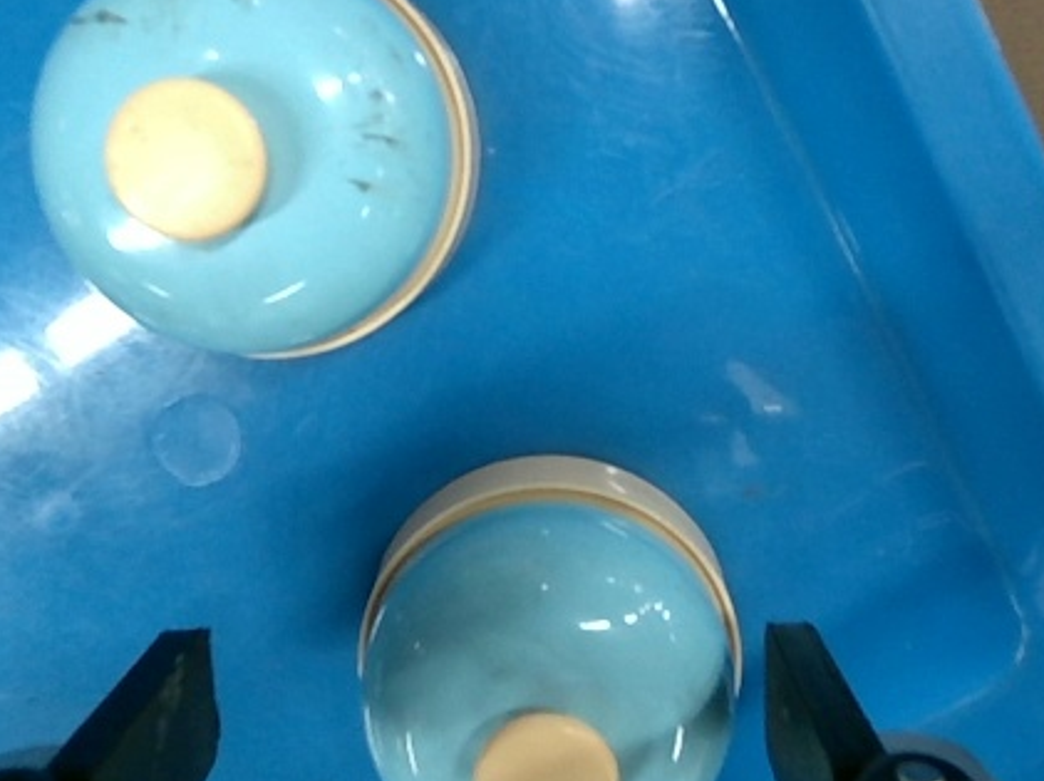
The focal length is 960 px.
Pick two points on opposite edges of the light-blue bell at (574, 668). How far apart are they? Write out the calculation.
Physical span ≈ 5.9 cm
Edge pixels: (358, 668), (740, 668)
Apparent span = 740 - 358 = 382 px
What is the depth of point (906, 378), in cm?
16.2
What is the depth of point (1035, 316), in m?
0.13
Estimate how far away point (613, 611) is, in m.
0.14
